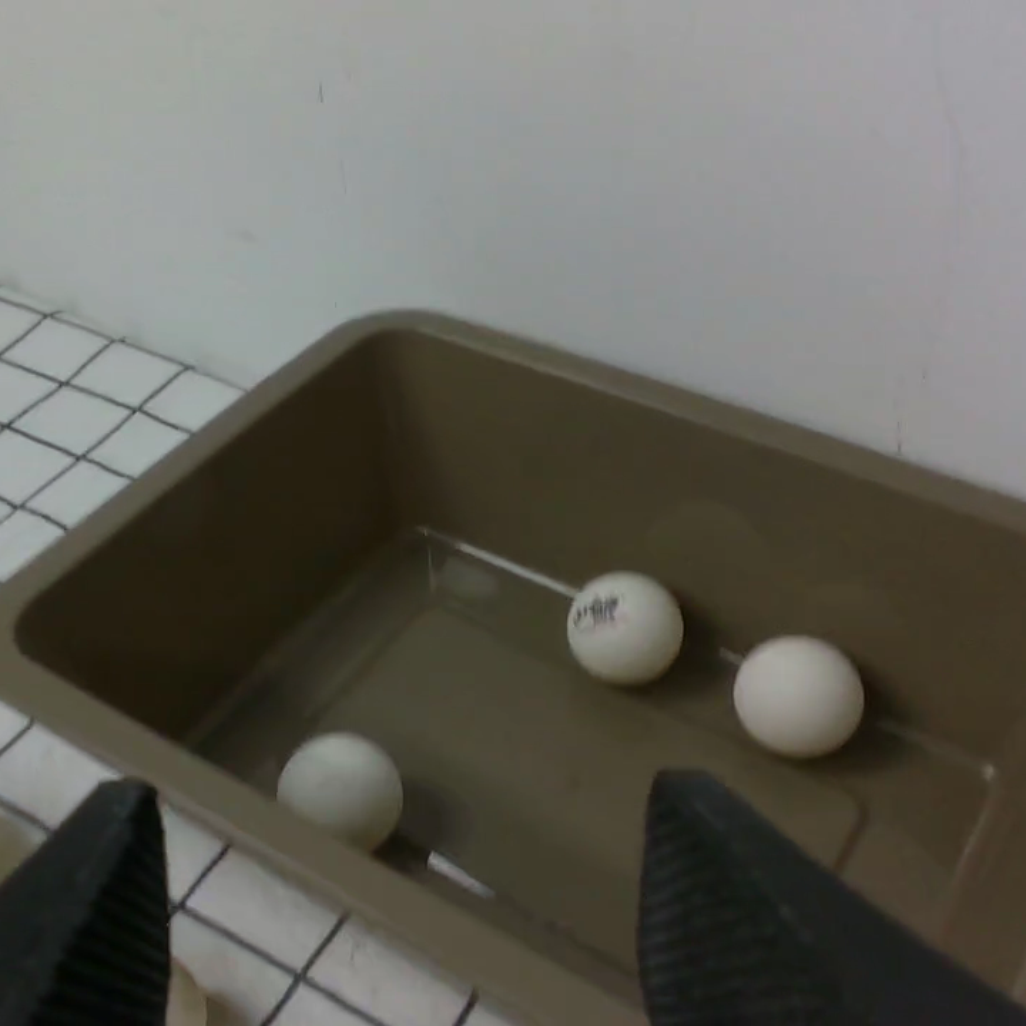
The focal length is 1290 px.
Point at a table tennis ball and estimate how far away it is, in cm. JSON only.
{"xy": [626, 629], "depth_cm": 44.9}
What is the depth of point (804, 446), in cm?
41.5
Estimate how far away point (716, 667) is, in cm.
46.6
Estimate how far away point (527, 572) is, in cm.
51.0
